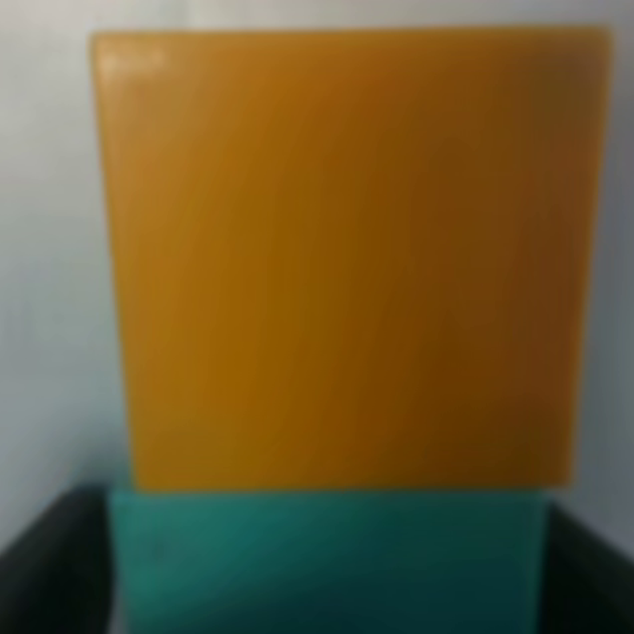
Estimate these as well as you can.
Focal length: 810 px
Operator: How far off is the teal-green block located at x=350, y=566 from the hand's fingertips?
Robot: Approximately 3.3 cm.
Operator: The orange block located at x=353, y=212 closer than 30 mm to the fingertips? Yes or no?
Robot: No.
